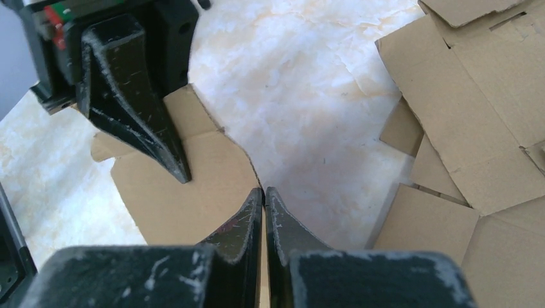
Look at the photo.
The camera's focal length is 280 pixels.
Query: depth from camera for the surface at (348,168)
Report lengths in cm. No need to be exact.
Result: 29cm
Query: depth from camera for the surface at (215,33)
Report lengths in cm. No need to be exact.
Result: 43cm
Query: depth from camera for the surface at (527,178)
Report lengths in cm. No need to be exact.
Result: 21cm
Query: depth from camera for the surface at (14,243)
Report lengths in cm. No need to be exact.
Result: 42cm
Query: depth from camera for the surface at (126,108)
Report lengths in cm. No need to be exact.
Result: 15cm
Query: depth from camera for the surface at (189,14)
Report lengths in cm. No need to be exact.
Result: 13cm
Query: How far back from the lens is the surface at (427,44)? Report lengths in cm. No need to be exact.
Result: 26cm
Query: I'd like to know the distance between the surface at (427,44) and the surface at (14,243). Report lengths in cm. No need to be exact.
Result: 61cm
